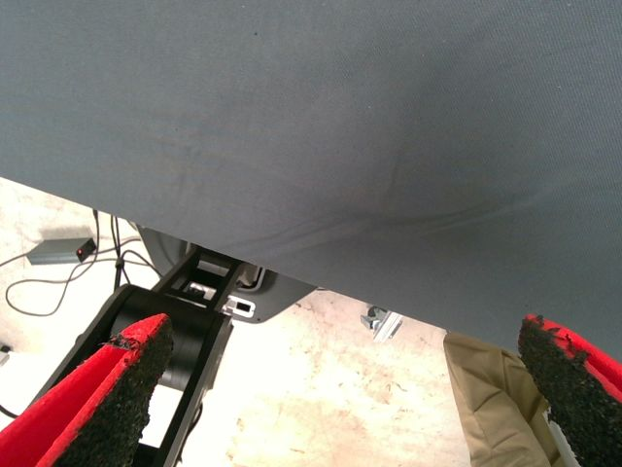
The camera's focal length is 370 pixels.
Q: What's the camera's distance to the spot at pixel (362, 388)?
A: 1.58 meters
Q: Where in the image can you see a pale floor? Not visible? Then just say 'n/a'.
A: (321, 390)
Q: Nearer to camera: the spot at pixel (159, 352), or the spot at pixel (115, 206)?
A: The spot at pixel (159, 352)
